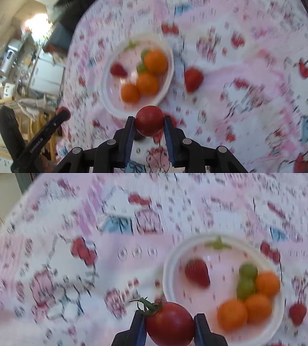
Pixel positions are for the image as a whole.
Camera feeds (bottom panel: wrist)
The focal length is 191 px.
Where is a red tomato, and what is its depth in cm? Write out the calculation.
Pixel: (169, 326)
Edge pixels: (154, 342), (188, 311)
Size in the image = sqrt((188 - 154)**2 + (342 - 311)**2) = 46 px
Actual size ~ 2.8 cm
Depth = focal length * actual size / size in the image = 191 * 2.8 / 46 = 11.6 cm
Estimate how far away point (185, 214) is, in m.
0.34
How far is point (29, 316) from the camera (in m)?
0.20
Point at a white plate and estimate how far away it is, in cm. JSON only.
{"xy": [258, 337], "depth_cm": 23.4}
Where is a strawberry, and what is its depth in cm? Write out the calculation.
Pixel: (196, 272)
Edge pixels: (190, 259), (205, 288)
Size in the image = sqrt((205 - 190)**2 + (288 - 259)**2) = 33 px
Actual size ~ 4.8 cm
Depth = focal length * actual size / size in the image = 191 * 4.8 / 33 = 27.8 cm
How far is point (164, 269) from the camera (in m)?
0.26
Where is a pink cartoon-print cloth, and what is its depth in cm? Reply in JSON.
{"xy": [75, 257], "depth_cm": 24.4}
